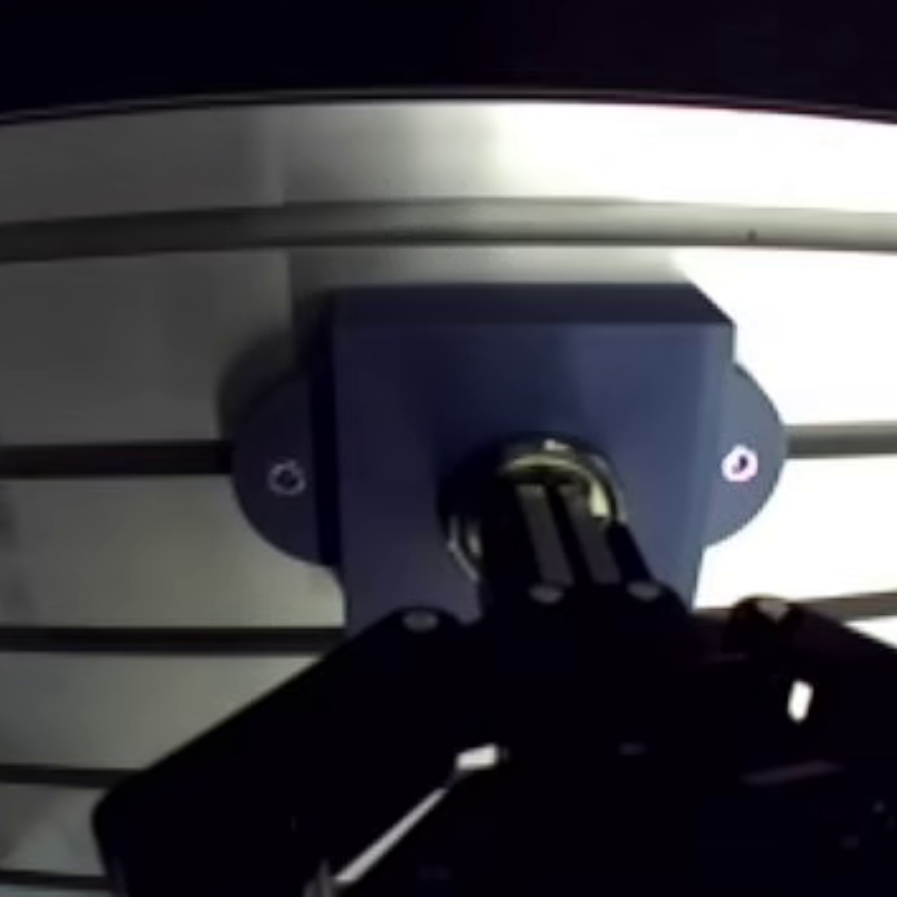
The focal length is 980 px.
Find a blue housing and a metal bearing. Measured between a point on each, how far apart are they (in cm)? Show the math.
Blue housing: pixel (399, 414), depth ~ 17.7 cm
Metal bearing: pixel (538, 459), depth ~ 17.6 cm
Offset across the image ~ 2.7 cm
Depth offset = 17.7 - 17.6 = 0.1 cm
Total distance = sqrt(offset across the image**2 + depth offset**2) = sqrt(2.7**2 + 0.1**2) = 2.7 cm
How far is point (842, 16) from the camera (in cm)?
17.0
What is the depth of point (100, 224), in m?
0.189
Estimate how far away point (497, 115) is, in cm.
17.7
